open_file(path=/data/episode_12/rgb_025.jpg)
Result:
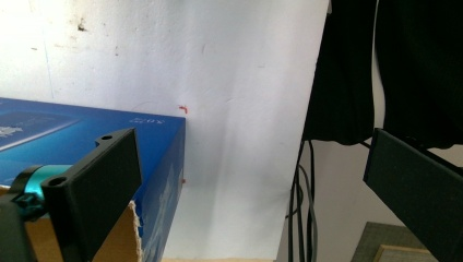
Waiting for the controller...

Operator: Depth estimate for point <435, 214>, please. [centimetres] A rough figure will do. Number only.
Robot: 7
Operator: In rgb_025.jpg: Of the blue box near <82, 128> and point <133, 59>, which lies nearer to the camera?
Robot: blue box near <82, 128>
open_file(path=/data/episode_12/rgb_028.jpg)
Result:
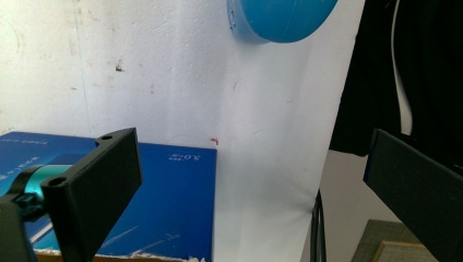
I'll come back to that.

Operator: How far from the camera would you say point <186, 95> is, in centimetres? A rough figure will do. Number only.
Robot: 27
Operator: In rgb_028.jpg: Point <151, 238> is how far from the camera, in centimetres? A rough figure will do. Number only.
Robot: 15
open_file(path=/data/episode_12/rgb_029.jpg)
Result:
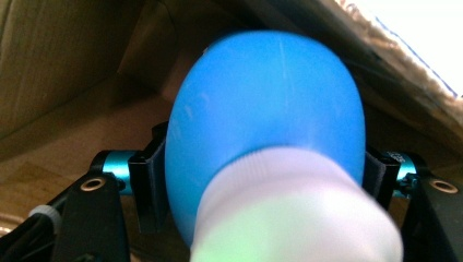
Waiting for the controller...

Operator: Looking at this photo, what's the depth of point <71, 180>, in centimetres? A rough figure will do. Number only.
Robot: 9
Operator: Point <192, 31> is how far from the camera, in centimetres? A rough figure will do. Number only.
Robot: 20
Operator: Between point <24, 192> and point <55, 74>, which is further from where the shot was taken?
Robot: point <55, 74>
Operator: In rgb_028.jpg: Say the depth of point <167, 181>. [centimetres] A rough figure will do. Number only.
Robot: 22
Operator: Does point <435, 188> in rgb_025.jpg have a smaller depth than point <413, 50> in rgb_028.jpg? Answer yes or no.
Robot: Yes
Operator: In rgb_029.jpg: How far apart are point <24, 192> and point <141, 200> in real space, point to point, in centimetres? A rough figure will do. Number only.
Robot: 4
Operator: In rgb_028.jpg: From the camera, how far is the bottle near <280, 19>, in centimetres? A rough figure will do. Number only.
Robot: 11
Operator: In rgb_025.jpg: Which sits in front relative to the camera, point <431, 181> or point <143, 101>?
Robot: point <431, 181>
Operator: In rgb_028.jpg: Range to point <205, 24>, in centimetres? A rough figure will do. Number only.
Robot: 25
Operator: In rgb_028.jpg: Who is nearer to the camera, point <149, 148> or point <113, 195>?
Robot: point <113, 195>
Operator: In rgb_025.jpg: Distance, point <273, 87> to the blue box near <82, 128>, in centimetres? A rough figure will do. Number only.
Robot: 20
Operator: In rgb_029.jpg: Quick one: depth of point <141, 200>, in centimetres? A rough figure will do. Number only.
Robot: 8
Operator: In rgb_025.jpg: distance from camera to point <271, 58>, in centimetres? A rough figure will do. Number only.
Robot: 26
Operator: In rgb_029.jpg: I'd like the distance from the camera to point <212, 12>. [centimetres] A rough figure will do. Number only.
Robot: 19
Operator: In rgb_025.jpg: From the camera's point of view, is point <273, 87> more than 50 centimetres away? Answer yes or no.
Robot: No
